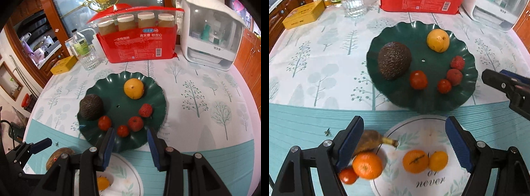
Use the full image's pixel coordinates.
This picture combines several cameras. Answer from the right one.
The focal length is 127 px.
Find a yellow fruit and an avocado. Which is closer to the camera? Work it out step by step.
Yellow fruit: pixel (438, 40), depth ≈ 25.7 cm
Avocado: pixel (394, 61), depth ≈ 21.2 cm
Compare the depths: 21.2 < 25.7
Closer: avocado
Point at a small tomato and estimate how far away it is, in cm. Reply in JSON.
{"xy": [348, 175], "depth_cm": 14.5}
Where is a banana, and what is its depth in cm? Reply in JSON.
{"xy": [371, 141], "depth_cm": 17.0}
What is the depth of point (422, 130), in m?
0.21
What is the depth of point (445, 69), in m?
0.27
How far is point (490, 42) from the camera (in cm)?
35.1
